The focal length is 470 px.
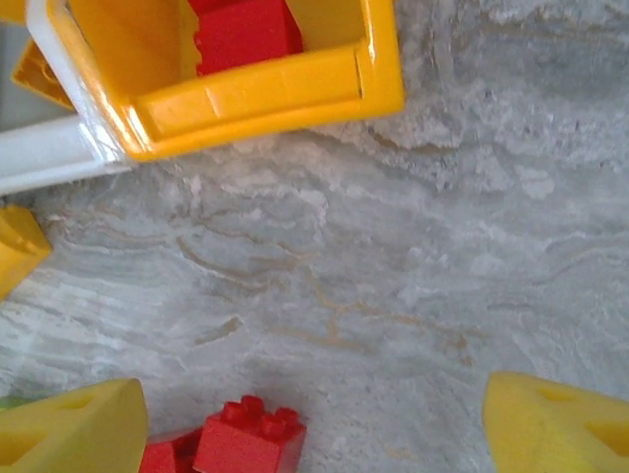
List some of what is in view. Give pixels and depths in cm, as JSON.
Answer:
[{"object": "red lego", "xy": [249, 447], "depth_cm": 16.9}]

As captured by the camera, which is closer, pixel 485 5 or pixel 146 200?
pixel 485 5

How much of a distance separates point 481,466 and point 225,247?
0.138m

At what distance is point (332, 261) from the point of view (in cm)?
20.4

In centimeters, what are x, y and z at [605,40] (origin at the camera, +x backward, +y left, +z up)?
(-18.8, -11.8, 8.0)

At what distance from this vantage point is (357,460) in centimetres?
18.9

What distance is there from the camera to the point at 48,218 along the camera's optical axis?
25.0 centimetres

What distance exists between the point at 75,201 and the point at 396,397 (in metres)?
0.189

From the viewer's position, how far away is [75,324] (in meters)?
0.235

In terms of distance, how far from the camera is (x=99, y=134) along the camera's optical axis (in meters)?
0.197

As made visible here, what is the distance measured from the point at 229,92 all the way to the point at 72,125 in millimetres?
74

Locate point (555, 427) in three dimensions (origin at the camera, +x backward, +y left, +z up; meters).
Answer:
(-0.069, -0.035, -0.028)

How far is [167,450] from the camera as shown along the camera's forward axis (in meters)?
0.178

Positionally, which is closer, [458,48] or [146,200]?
[458,48]

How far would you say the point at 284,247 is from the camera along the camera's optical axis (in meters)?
0.211

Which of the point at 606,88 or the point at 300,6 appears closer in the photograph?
the point at 606,88

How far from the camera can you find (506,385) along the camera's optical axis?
0.278 feet

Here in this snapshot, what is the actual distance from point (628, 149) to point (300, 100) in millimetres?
128
